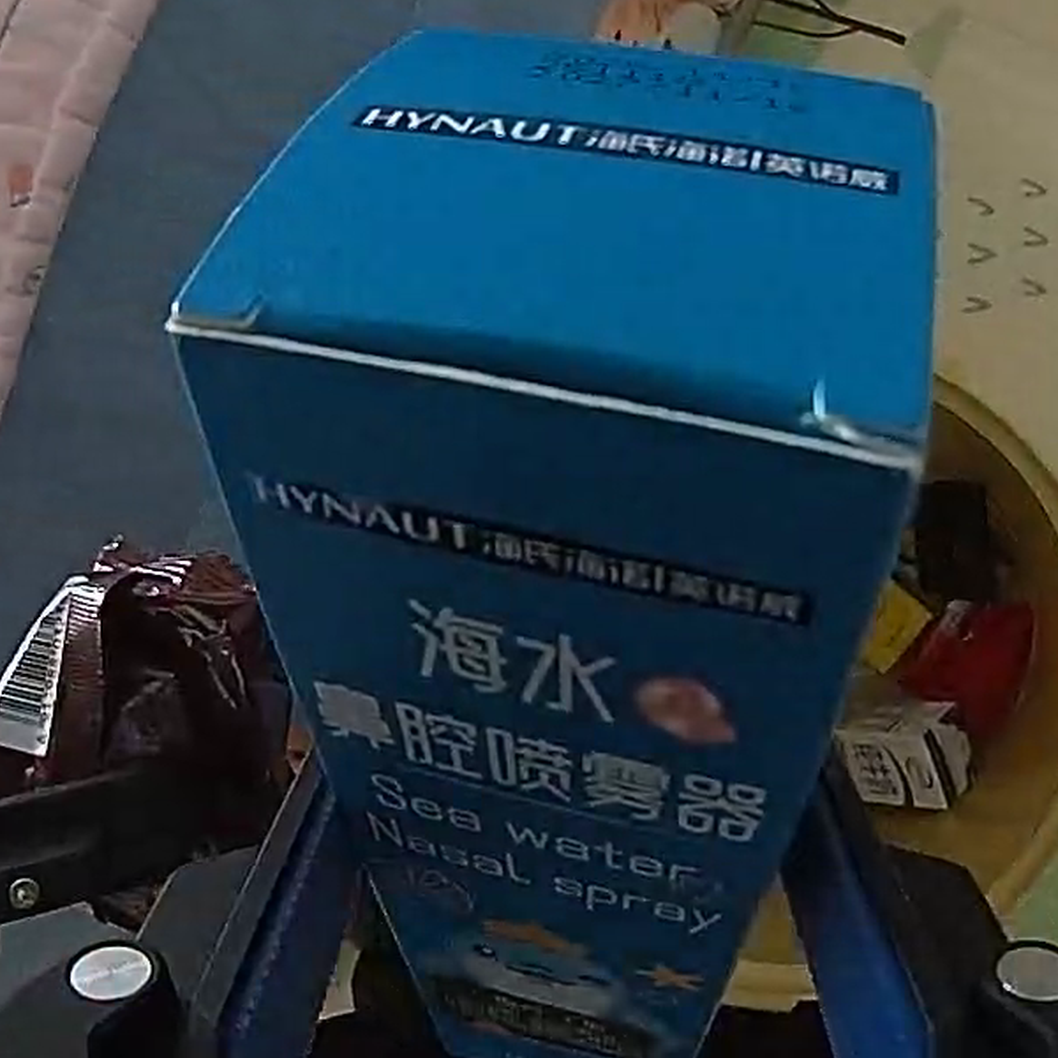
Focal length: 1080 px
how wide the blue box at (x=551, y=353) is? 4cm
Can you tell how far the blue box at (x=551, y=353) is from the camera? 6cm
